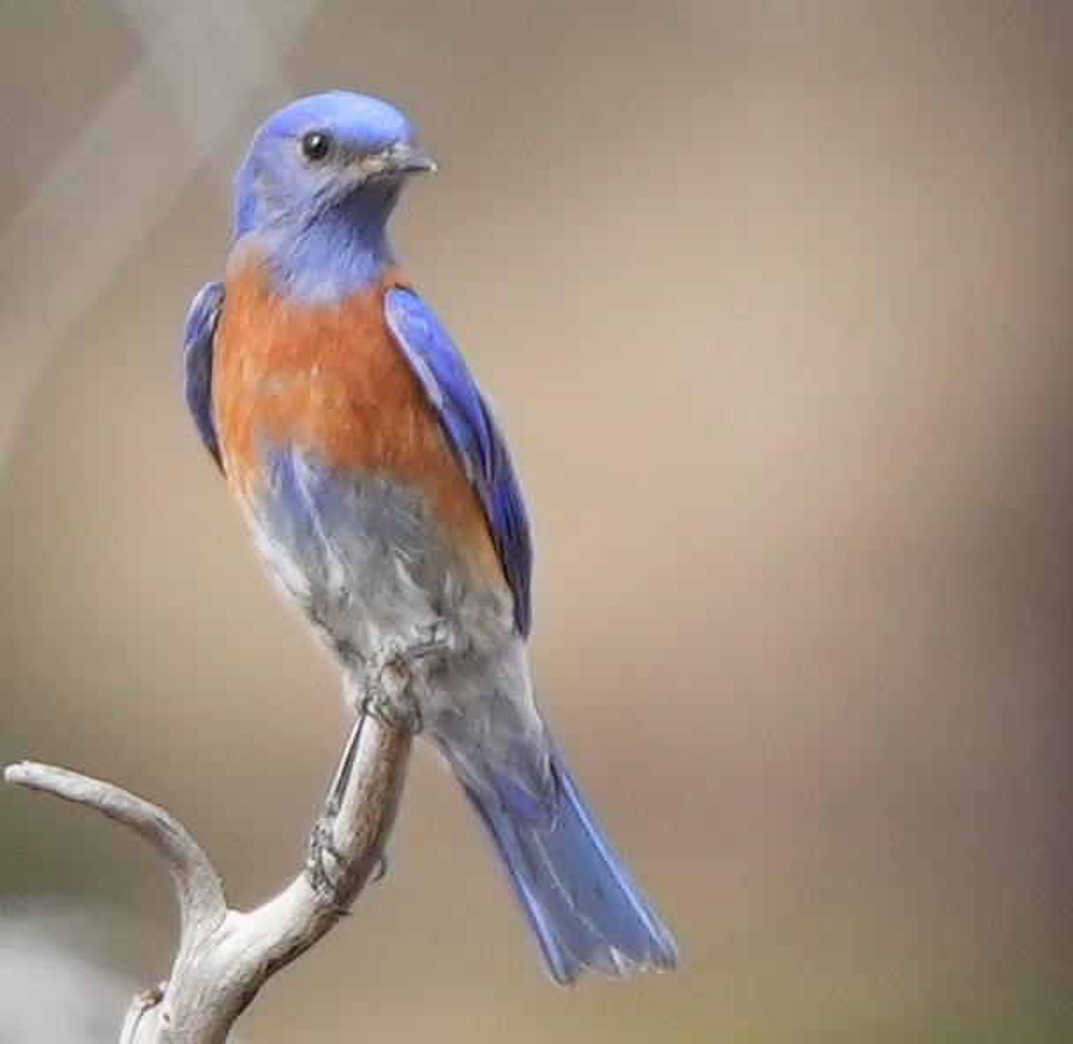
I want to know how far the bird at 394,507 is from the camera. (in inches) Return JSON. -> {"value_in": 17.3}
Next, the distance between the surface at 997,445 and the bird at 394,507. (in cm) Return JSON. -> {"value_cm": 12.0}
